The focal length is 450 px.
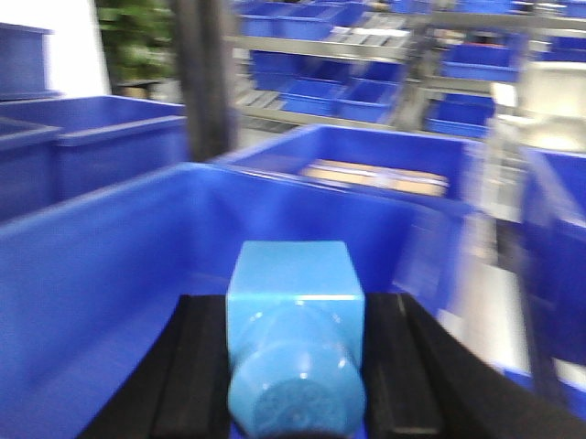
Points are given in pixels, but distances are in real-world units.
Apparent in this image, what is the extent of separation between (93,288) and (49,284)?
50 mm

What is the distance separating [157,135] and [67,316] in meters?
0.477

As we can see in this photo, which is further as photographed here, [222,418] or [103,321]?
[103,321]

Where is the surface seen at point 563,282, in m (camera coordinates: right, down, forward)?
(0.298, 0.084, 0.502)

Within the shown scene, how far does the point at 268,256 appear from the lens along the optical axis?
0.117 m

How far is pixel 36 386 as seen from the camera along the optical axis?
1.281 ft

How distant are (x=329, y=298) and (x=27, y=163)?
2.065 ft

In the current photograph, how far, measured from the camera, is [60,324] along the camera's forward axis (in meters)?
0.406

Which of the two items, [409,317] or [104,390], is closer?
[409,317]

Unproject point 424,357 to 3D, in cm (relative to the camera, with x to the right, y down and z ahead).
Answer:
(2.5, 2.9, 8.8)

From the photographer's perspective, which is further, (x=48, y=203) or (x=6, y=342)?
(x=48, y=203)

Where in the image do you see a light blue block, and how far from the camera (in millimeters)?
(295, 312), 97 millimeters

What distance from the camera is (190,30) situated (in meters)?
0.811

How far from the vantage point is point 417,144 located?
908 millimetres

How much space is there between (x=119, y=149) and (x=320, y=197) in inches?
15.73

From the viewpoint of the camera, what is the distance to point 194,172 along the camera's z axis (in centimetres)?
56.6

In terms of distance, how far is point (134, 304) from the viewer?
1.606 feet

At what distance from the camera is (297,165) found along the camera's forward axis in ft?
2.815
